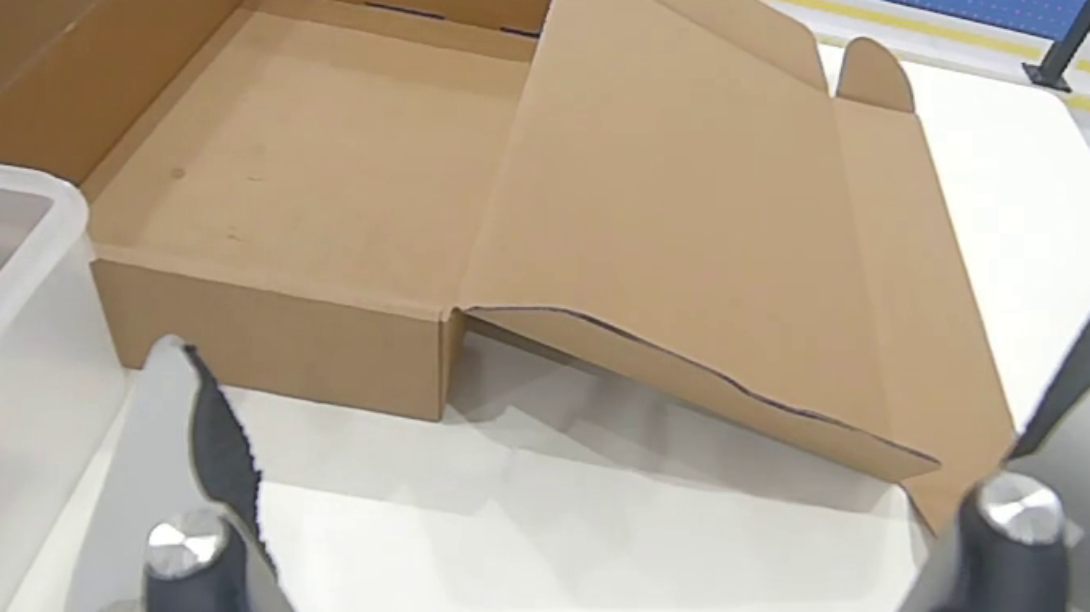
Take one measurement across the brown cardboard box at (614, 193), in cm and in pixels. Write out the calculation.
True size ≈ 48.0 cm
Edge pixels: (21, 73), (960, 263)
Size in pixels = sqrt((960 - 21)^2 + (263 - 73)^2) = 958 px
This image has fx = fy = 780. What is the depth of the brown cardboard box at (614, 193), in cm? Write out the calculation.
Depth = focal length * true size / size in pixels = 780 * 48.0 / 958 = 39.1 cm
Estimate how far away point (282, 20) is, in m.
0.493
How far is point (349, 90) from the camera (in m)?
0.453
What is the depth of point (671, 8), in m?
0.497
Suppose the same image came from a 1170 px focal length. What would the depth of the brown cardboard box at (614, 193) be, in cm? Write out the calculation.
Depth = focal length * true size / size in pixels = 1170 * 48.0 / 958 = 58.6 cm
